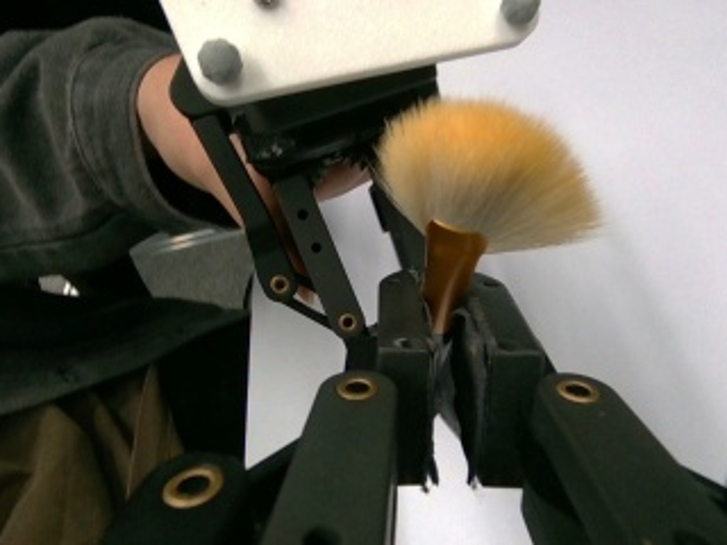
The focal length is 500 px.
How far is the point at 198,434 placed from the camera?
39.4 centimetres

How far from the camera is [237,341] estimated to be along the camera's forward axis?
459 millimetres

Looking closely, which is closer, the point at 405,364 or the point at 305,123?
the point at 405,364

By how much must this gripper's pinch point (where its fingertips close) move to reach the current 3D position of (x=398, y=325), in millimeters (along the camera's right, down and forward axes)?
(-8, 3, -27)

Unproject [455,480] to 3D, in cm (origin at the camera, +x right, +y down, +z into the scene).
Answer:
(4.3, 9.7, 22.7)

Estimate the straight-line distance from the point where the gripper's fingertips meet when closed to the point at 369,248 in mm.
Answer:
214

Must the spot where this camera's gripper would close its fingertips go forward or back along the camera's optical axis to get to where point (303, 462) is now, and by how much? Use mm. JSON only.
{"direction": "back", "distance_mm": 54}

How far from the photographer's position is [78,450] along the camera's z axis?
1.131ft

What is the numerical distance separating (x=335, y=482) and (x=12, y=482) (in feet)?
1.19

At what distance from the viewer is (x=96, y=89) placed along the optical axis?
223 mm

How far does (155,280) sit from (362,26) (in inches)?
52.43

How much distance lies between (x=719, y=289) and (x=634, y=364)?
6.3 cm

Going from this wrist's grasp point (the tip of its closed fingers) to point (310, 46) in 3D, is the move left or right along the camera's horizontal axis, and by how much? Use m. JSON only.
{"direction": "left", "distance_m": 0.026}

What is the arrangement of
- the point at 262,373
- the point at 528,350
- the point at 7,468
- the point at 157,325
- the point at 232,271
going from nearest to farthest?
the point at 528,350 < the point at 262,373 < the point at 7,468 < the point at 157,325 < the point at 232,271

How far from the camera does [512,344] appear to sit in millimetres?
78

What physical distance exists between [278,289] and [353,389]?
79 millimetres

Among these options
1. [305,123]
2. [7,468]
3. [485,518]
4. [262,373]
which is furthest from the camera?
[7,468]

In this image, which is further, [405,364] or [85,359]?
[85,359]

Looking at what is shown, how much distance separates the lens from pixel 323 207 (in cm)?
35.9

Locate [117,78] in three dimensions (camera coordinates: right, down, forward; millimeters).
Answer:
(-108, -85, 221)

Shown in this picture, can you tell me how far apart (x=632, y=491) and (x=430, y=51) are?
0.317 ft

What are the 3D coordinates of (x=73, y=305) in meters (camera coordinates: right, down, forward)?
(-0.240, 0.027, 0.421)

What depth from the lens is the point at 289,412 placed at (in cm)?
27.1

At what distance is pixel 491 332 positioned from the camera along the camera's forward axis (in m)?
0.08

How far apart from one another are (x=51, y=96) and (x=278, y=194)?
0.16 m

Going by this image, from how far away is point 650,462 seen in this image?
0.06 m

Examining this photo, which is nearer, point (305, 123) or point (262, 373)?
point (305, 123)
